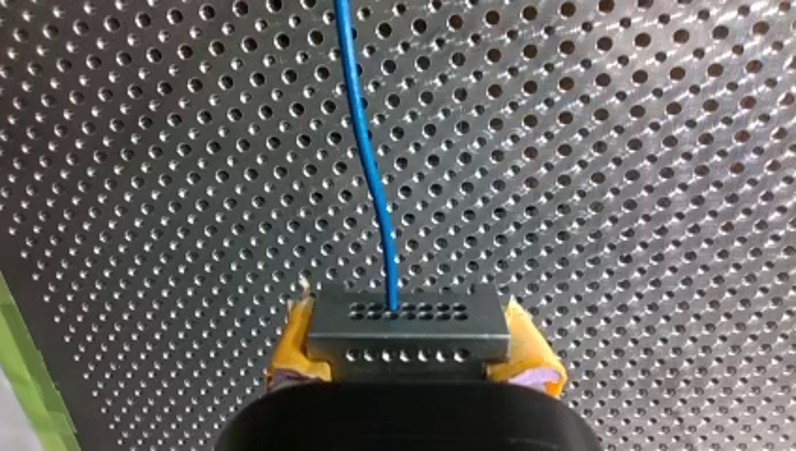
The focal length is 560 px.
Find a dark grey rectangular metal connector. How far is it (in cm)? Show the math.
Location: (432, 341)
Edges: (308, 333), (507, 333)
Size in pixels = 507 − 308 = 199 px
Physical size ≈ 4.2 cm
Depth = focal length × physical size / size in pixels = 560 × 4.2 / 199 = 11.8 cm
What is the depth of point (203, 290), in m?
0.42
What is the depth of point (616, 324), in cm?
40.3
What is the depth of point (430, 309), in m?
0.13
